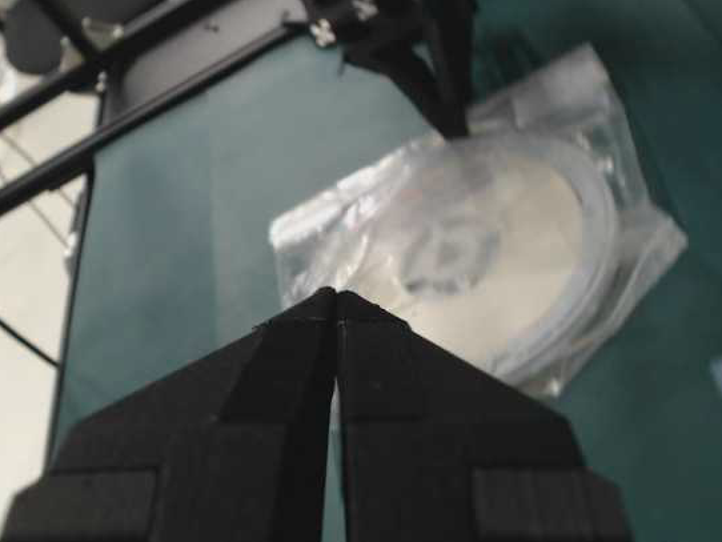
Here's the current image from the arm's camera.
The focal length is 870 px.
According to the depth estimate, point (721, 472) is 13.0 inches from the camera.
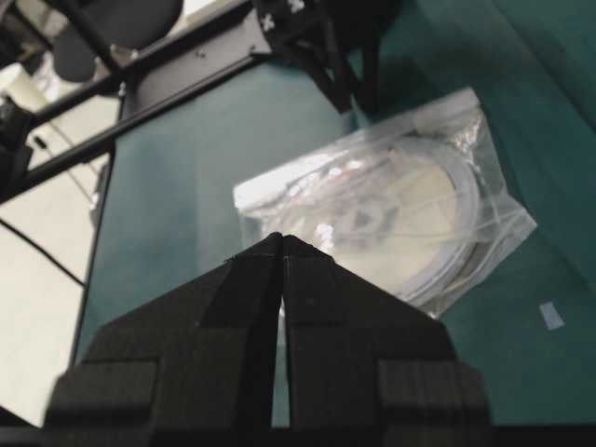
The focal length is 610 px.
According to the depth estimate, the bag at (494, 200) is 16.9 inches from the camera.
